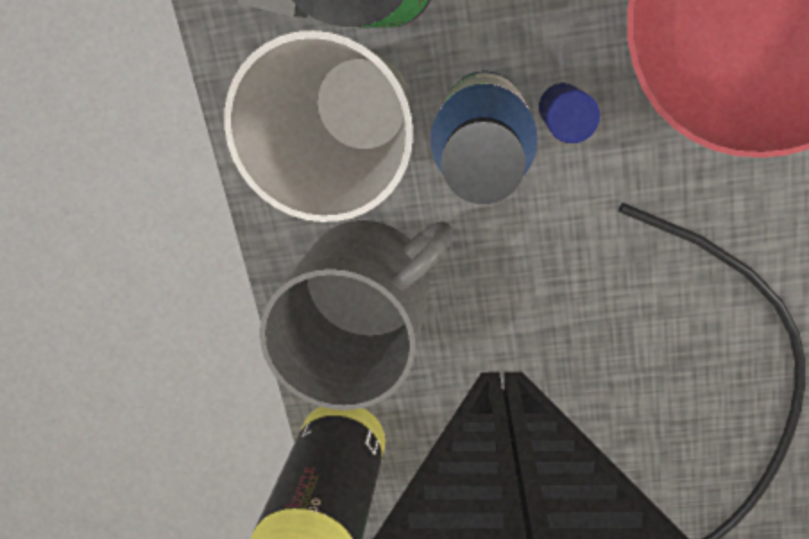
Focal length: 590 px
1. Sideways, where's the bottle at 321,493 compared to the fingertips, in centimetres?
8.8 centimetres to the left.
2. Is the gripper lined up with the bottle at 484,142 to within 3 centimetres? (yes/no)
No.
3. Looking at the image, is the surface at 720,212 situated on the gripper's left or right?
Right.
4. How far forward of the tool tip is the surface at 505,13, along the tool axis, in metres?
0.234 metres.
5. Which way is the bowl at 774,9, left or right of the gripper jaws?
Right.
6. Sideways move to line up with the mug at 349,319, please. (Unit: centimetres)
8.1 centimetres to the left.
